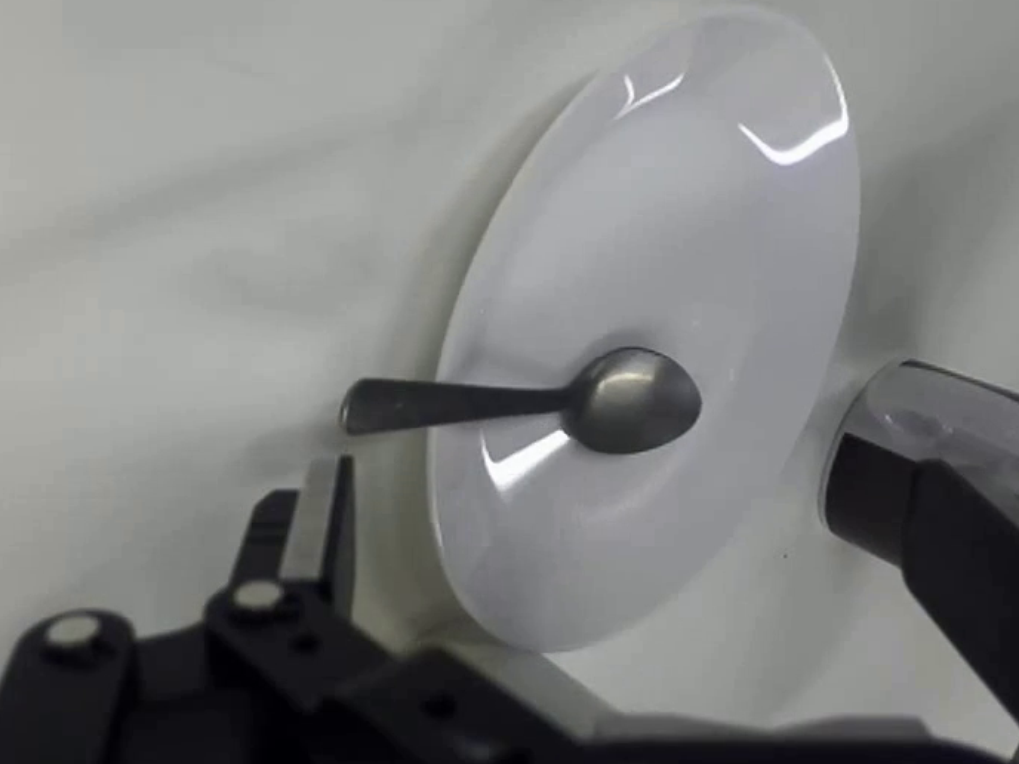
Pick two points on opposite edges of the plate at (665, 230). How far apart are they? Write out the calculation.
Real size ≈ 18.5 cm
Opposite edges: (499, 636), (789, 21)
Size in pixels = √((789 − 499)² + (636 − 21)²) = 680 px
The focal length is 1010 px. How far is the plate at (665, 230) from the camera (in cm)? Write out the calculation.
Distance = focal length × real size ÷ size in pixels = 1010 × 18.5 ÷ 680 = 27.5 cm
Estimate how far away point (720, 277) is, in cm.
31.7
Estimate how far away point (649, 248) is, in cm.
28.8
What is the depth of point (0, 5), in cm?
15.9
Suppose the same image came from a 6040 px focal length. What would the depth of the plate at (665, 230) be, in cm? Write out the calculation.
Distance = focal length × real size ÷ size in pixels = 6040 × 18.5 ÷ 680 = 164.3 cm
